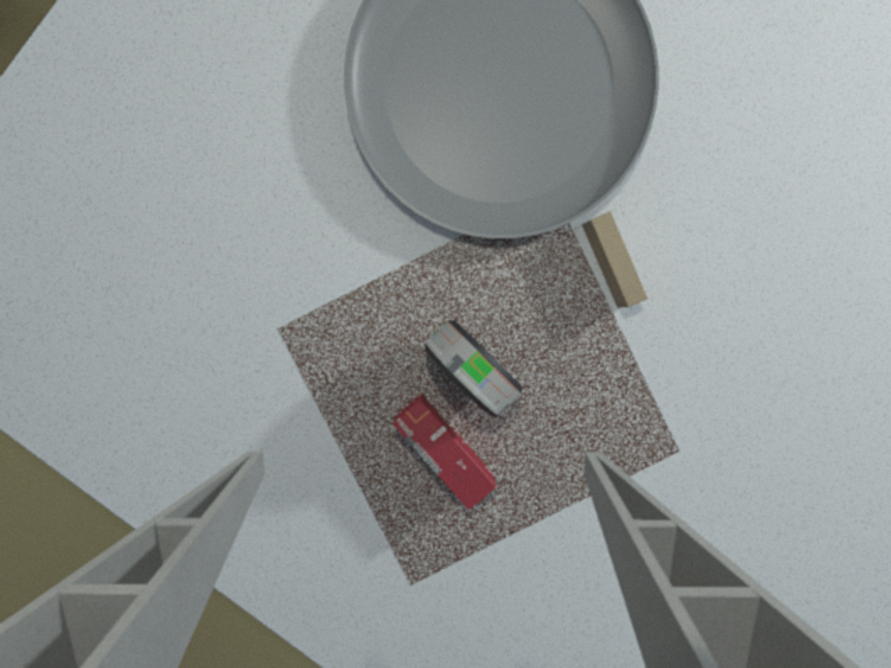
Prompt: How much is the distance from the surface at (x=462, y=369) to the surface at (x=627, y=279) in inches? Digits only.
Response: 6.5

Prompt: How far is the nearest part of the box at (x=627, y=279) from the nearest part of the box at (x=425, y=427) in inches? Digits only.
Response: 7.1

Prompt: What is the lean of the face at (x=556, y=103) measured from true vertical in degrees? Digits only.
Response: 90

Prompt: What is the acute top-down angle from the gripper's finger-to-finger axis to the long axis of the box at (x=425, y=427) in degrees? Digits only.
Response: 49

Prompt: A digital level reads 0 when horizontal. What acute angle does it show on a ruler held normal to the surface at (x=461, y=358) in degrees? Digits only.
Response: 67

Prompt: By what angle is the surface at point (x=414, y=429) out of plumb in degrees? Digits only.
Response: 90

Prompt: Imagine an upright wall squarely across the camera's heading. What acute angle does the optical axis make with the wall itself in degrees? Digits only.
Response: 3

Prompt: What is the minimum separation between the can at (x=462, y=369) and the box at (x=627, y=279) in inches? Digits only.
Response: 4.4

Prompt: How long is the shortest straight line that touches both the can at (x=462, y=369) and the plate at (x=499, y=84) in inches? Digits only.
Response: 2.9

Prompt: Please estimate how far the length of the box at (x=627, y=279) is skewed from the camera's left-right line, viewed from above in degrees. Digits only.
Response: 66

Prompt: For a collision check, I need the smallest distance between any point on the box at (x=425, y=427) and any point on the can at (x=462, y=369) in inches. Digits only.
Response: 1.3

